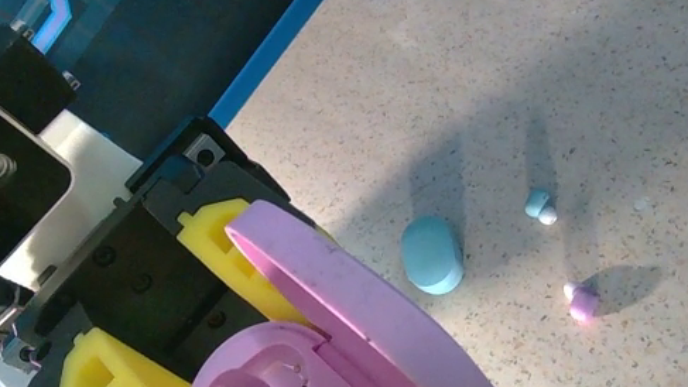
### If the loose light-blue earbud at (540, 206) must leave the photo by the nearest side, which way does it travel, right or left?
Right.

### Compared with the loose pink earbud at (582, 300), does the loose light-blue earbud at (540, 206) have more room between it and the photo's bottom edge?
Yes.

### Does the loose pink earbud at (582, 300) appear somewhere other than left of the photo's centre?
Yes.

